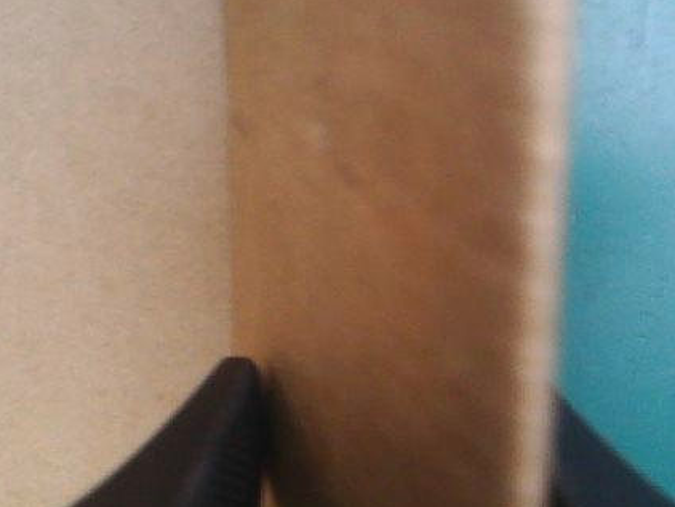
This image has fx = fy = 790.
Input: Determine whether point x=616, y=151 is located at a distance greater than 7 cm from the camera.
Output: yes
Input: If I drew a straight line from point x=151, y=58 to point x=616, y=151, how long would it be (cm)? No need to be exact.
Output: 9 cm
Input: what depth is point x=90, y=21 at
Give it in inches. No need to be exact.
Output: 6 in
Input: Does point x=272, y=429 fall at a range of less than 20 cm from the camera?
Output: yes
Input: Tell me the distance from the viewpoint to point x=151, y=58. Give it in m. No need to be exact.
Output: 0.15 m
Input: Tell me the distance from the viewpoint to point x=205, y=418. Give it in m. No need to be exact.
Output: 0.10 m
